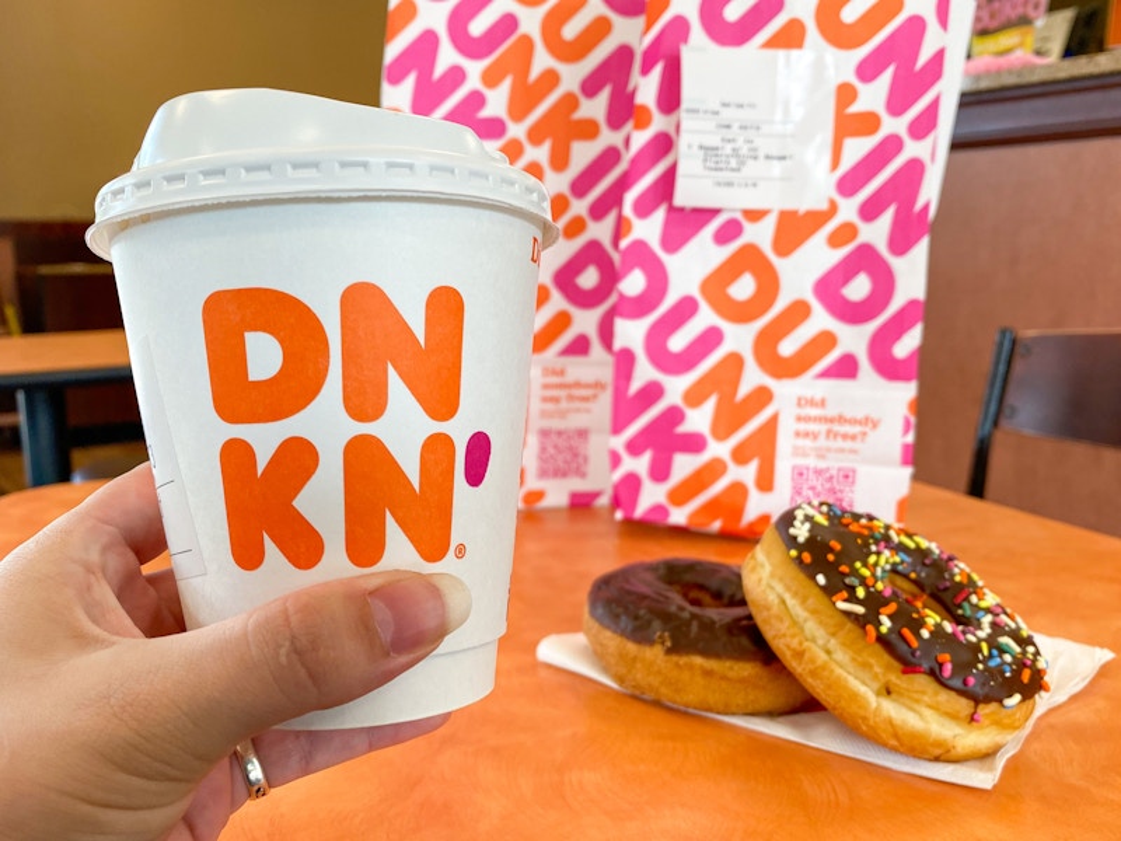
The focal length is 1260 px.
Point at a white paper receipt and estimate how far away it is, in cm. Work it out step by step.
Pixel: (754, 129)
Opposite edges: (739, 208), (771, 49)
Size in the image = √((771 - 739)² + (208 - 49)²) = 162 px
True size ≈ 6.5 cm
Depth = focal length · true size / size in the image = 1260 · 6.5 / 162 = 50.6 cm
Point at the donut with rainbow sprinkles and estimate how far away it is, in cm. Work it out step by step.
Pixel: (893, 634)
Opposite edges: (761, 541), (1025, 723)
Size in the image = √((1025 - 761)² + (723 - 541)²) = 321 px
True size ≈ 8.7 cm
Depth = focal length · true size / size in the image = 1260 · 8.7 / 321 = 34.1 cm
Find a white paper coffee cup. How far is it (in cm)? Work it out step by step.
Pixel: (328, 359)
Opposite edges: (266, 90), (412, 718)
Size in the image = √((412 - 266)² + (718 - 90)²) = 645 px
True size ≈ 13.3 cm
Depth = focal length · true size / size in the image = 1260 · 13.3 / 645 = 26.0 cm
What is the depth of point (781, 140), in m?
0.506
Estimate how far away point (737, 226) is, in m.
0.516
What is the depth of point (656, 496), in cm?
54.0
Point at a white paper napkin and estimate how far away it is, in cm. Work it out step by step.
Pixel: (844, 739)
Opposite edges: (537, 655), (1079, 688)
Size in the image = √((1079 - 537)² + (688 - 655)²) = 543 px
True size ≈ 15.2 cm
Depth = focal length · true size / size in the image = 1260 · 15.2 / 543 = 35.3 cm
